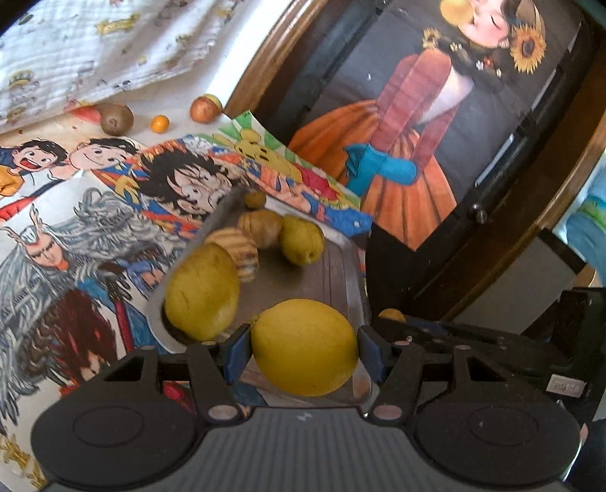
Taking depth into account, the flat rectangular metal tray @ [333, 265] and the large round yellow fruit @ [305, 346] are 0.261 m apart.
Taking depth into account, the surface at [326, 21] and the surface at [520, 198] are 0.858 m apart.
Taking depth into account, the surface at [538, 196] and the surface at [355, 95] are 0.673 m apart.
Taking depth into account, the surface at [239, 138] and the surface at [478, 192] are 0.812 m apart.
